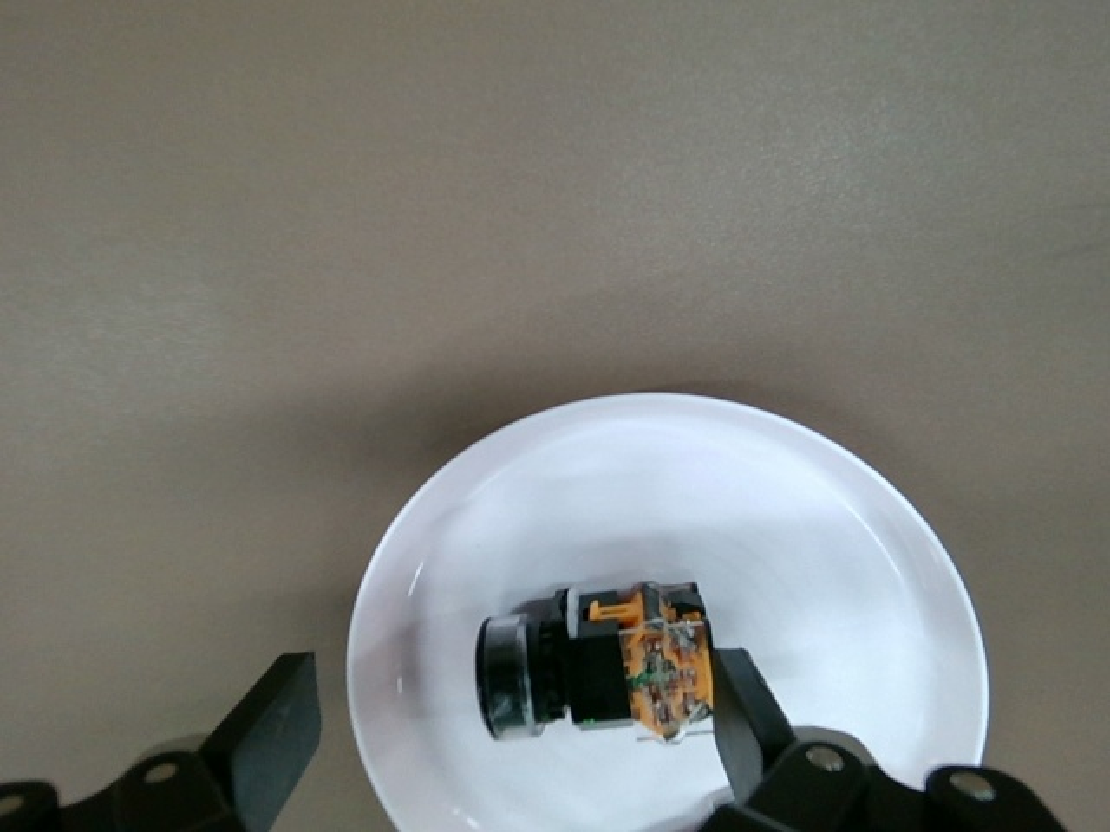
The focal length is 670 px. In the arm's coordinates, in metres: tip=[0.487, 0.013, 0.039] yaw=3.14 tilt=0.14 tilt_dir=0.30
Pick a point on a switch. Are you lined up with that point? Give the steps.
Switch: at (588, 669)
Where the gripper would land: (542, 585)
Error right in the picture ≈ 0.017 m
Error up in the picture ≈ -0.013 m
Picture right, in the arm's axes = (cos(yaw), sin(yaw)) = (cos(3.14), sin(3.14)) = (-1.000, 0.002)
Picture up, in the arm's axes = (-sin(yaw), cos(yaw)) = (-0.002, -1.000)
Move = error right × picture right + error up × picture up = 0.017 × (-1.000, 0.002) + (-0.013) × (-0.002, -1.000) = (-0.017, 0.013) m
Target = tip + move = (0.487, 0.013) + (-0.017, 0.013) = (0.470, 0.026) m
Distance to move = √((-0.017)² + 0.013²) = 0.021 m
Lined up (within 0.02 m)? 0.021 ≥ 0.02, so no
